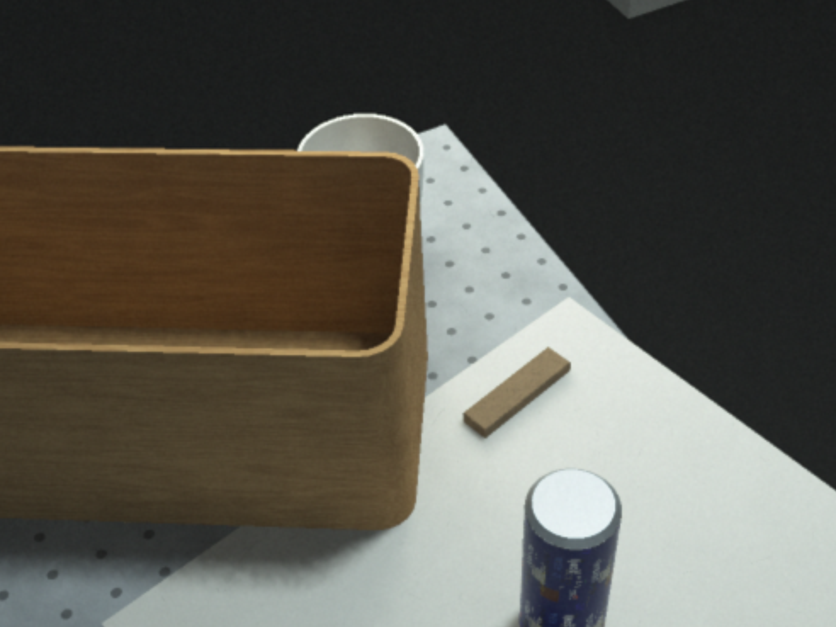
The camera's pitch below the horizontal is 46 deg.
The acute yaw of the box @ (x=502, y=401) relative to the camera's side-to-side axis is 43 deg.
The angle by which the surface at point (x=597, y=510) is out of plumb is 90 deg.
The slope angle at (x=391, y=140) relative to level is 88 deg.
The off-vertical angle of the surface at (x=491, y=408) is 90 deg.
